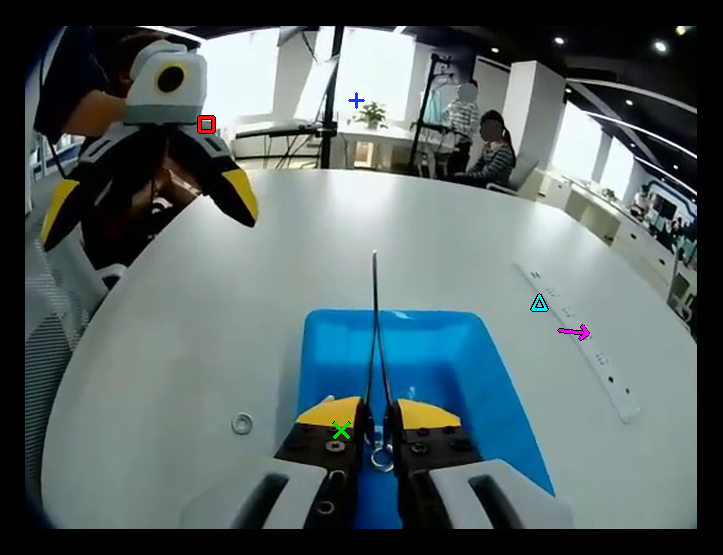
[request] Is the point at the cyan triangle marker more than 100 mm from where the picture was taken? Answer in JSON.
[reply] {"answer": true}
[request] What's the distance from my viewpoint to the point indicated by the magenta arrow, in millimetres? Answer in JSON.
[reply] {"answer_mm": 233}
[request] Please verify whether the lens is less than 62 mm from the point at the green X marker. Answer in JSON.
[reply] {"answer": false}
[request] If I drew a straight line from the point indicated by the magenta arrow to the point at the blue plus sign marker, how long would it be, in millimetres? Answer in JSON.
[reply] {"answer_mm": 4234}
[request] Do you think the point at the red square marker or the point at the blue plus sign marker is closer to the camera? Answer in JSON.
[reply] {"answer": "point at the red square marker"}
